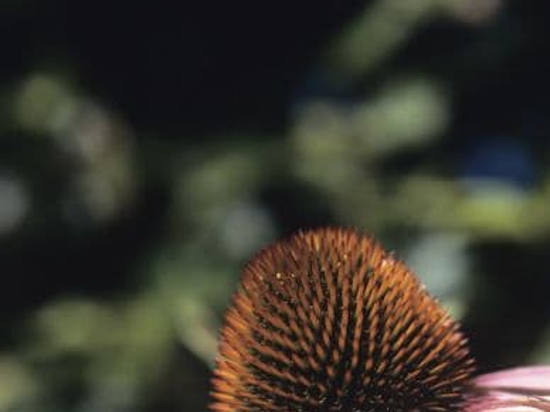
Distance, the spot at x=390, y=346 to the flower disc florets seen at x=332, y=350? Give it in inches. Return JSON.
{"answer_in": 0.3}
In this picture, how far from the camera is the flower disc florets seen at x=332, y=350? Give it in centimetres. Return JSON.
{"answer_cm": 26.9}
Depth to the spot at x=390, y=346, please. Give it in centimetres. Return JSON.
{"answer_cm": 27.0}
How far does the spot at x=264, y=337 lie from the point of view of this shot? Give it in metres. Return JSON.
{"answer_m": 0.272}
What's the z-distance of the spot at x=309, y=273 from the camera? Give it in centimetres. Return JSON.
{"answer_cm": 27.8}
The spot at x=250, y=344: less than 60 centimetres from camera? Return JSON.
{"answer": true}
